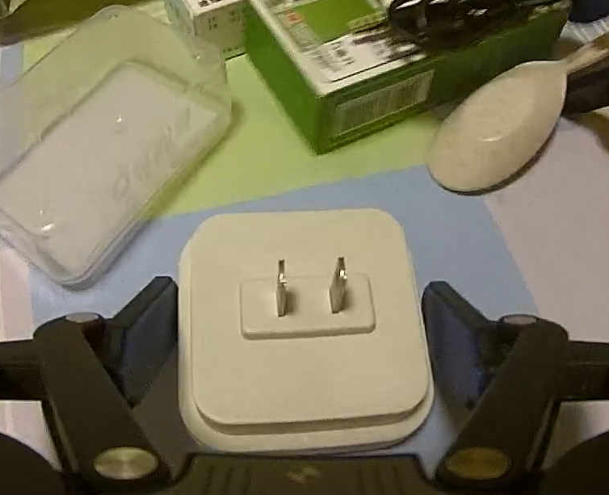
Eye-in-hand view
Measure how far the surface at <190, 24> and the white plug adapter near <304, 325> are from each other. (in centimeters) About 12.6 centimeters, straight-line.
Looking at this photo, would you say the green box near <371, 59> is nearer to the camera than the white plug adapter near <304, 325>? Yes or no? No
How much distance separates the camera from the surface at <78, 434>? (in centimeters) Roughly 7.1 centimeters from the viewpoint.
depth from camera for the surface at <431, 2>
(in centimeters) Maybe 18.2 centimeters.
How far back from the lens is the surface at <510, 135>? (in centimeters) It's roughly 18.7 centimeters from the lens.
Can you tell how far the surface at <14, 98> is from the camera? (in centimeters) 20.3 centimeters.
